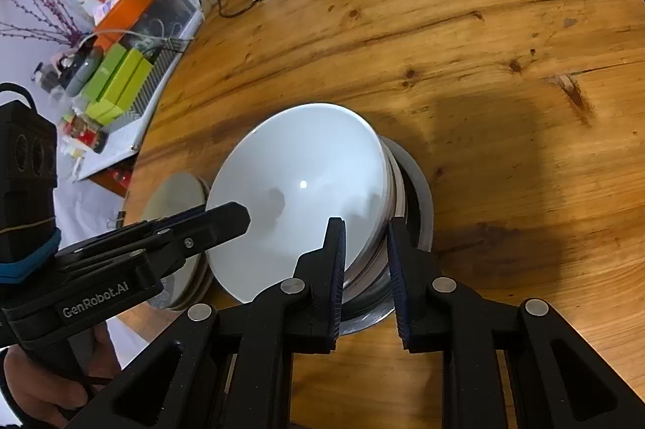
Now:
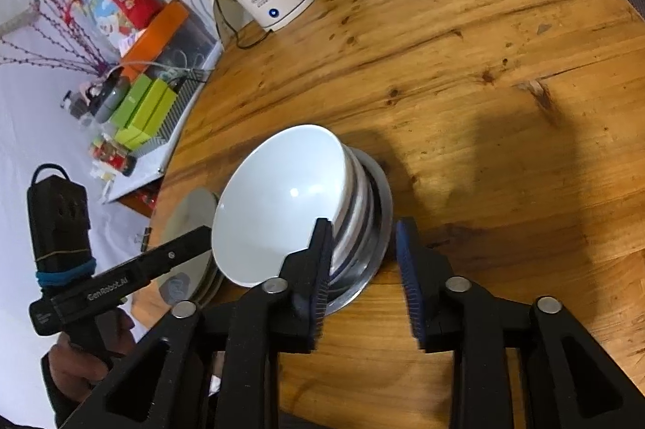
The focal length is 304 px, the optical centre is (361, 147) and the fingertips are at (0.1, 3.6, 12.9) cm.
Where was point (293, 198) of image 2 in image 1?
[302, 191]
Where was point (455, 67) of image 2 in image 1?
[477, 52]
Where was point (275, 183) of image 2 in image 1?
[280, 171]
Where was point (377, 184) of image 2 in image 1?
[410, 176]
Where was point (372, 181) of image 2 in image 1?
[403, 173]
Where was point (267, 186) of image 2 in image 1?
[270, 174]
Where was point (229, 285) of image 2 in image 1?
[217, 291]
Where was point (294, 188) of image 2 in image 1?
[303, 179]
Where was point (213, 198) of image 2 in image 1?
[199, 184]
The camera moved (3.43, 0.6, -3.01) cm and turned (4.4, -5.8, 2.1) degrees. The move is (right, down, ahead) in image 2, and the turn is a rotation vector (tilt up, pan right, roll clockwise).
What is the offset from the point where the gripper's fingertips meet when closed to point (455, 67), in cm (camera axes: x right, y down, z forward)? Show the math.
In image 1: (477, 52)
Lens distortion: too large to triangulate
Estimated depth ≈ 26.0 cm
Right of the camera ≈ 8.5 cm
Down from the camera ≈ -7.3 cm
From the fingertips = (right, down, depth) - fingertips = (8.5, -7.3, 26.0) - (0.1, 3.6, 12.9) = (8.4, -10.9, 13.1) cm
Would the fingertips close on that exact spot? no
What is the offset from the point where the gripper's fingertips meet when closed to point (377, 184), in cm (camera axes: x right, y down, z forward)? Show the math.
In image 1: (410, 176)
Lens distortion: small
With the camera's turn undone = (410, 176) rotated by (-4.4, 5.8, -2.1) degrees = (444, 198)
Shift in x = 444 - 377 = 67 px
Pixels from centre = 444 - 361 = 83 px
Depth = (focal length * move right - pixels from centre * move ahead) / shift = (304 * 3.43 - 83 * (-3.01)) / 67 = (1042.72 - (-249.83)) / 67 = 1292.55 / 67 = 19.3 cm
Right of the camera = (x - centre x) * depth / focal length = (377 - 361) * 19.3 / 304 = 1.0 cm
Down from the camera = (y - centre y) * depth / focal length = (184 - 147) * 19.3 / 304 = 2.3 cm
From the fingertips = (right, down, depth) - fingertips = (1.0, 2.3, 19.3) - (0.1, 3.6, 12.9) = (0.9, -1.3, 6.4) cm
Would the fingertips close on that exact spot? no
